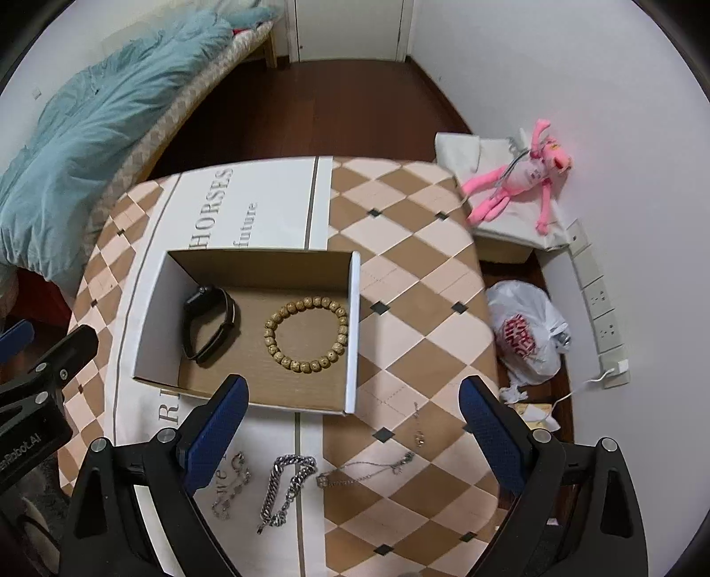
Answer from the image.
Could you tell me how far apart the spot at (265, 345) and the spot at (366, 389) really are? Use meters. 0.102 meters
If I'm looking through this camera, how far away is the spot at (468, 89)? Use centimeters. 92.3 centimeters
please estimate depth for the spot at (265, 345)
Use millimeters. 247 millimeters
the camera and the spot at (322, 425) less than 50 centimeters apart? yes
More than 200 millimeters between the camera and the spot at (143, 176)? yes
